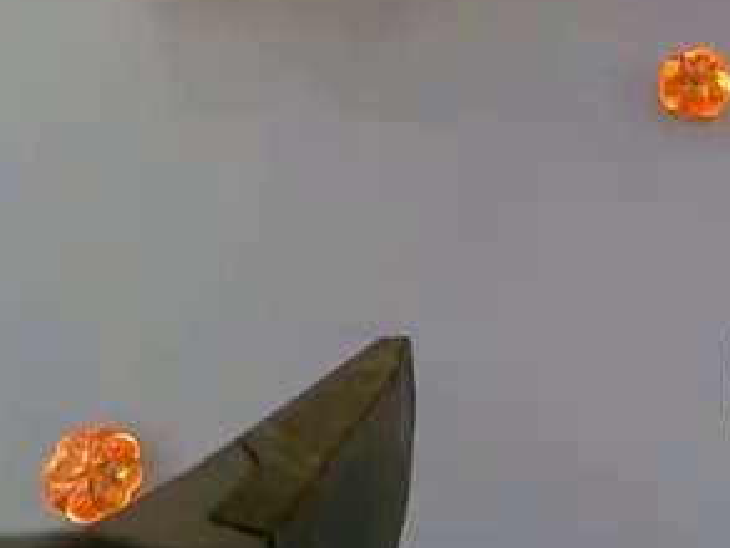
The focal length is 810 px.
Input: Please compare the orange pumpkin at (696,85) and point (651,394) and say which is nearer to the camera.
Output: point (651,394)
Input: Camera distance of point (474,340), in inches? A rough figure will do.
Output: 9 in
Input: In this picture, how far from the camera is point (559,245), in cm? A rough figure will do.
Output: 23 cm
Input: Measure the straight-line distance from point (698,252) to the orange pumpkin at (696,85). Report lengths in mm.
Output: 55 mm
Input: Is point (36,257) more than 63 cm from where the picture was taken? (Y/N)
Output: N
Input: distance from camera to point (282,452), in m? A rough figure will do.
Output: 0.08 m
